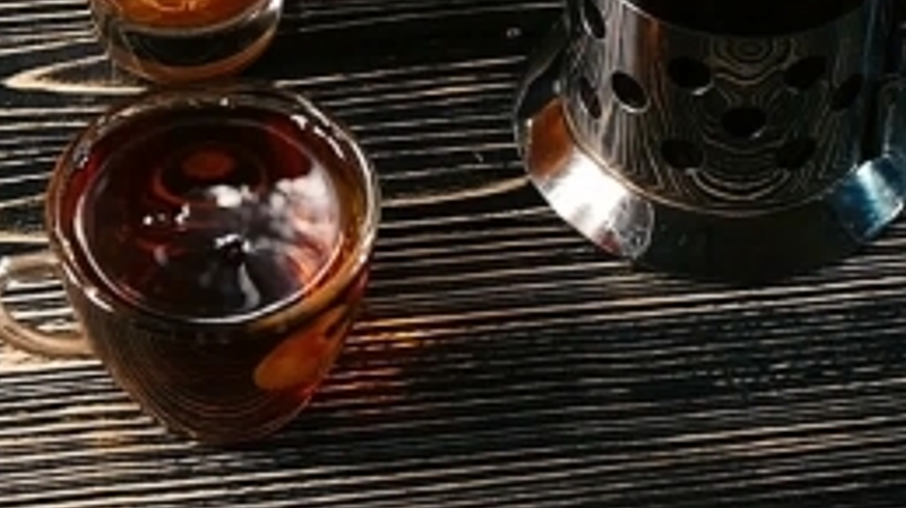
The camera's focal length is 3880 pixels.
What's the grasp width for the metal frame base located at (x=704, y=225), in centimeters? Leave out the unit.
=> 9.0
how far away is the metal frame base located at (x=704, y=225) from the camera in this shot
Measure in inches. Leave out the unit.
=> 37.4
